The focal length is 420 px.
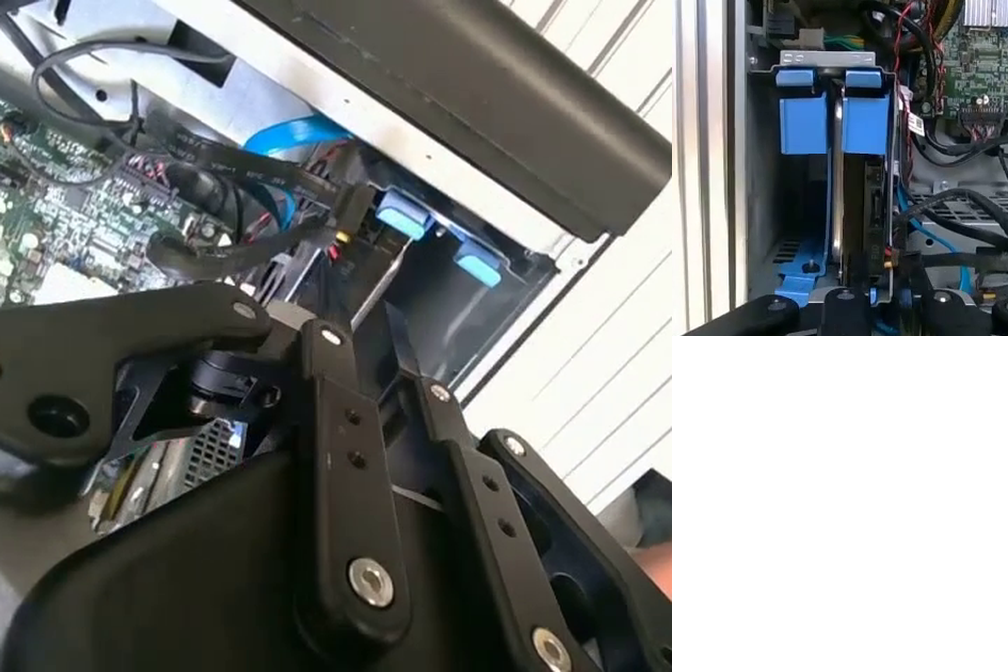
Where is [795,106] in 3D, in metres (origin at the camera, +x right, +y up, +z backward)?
(-0.021, 0.029, -0.197)

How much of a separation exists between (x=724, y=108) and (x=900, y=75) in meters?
0.156

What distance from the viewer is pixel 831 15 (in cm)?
31.9

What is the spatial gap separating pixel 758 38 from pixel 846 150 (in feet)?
0.226

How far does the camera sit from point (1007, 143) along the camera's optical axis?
33.0 cm

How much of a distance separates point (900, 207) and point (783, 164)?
0.084m

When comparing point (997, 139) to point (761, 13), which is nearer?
point (761, 13)

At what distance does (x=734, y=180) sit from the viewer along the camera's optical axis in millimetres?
192

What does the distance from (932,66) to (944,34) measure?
0.028 m

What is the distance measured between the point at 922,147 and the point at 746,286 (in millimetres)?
194

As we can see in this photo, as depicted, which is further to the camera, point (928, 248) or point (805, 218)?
point (805, 218)

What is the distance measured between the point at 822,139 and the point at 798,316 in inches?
4.18

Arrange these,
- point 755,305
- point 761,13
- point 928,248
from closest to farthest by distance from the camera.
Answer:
point 755,305 → point 761,13 → point 928,248

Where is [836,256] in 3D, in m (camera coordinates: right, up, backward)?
(-0.002, -0.044, -0.216)

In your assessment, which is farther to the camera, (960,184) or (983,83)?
(960,184)

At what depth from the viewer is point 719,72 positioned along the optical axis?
353 mm

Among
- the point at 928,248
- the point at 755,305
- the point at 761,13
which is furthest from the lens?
the point at 928,248

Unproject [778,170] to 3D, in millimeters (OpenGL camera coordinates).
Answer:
(-39, -1, -267)

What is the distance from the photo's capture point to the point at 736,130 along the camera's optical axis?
188 mm

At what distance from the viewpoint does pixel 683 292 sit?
1.218ft

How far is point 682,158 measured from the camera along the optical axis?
360 millimetres

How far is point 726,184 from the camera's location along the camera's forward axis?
1.189 feet

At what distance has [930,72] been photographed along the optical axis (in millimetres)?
265
